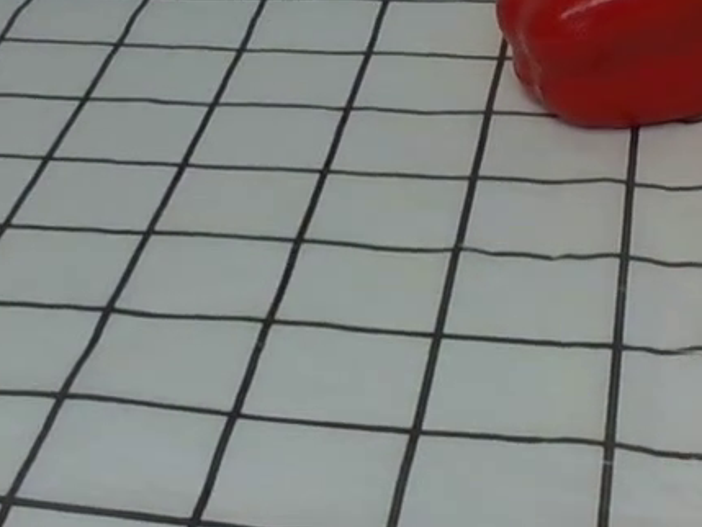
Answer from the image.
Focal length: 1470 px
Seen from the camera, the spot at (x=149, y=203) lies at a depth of 45 cm.
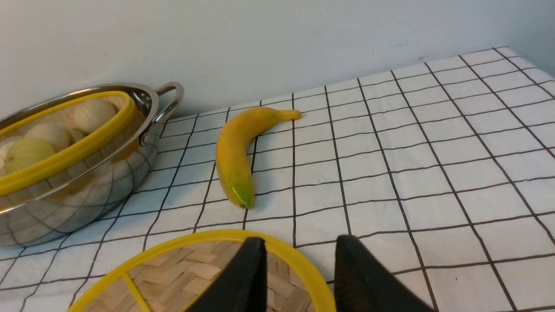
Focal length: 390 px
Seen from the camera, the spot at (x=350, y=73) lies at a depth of 55 cm.
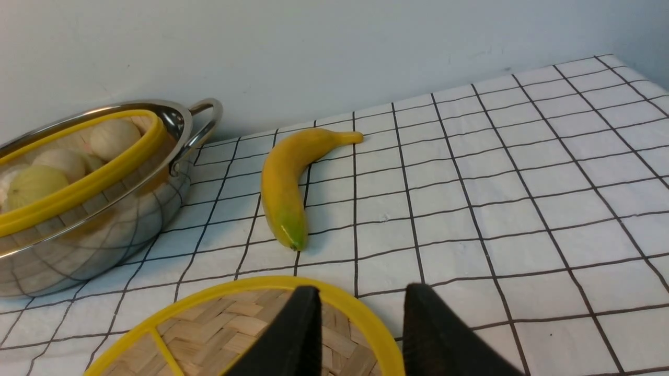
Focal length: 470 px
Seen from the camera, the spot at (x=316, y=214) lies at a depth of 40 cm.
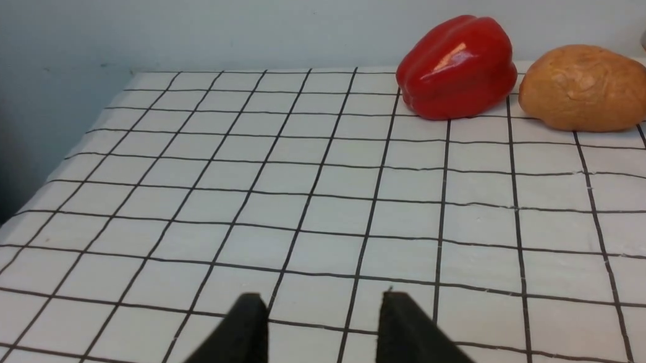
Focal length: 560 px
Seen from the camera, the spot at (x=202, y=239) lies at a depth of 37 cm.
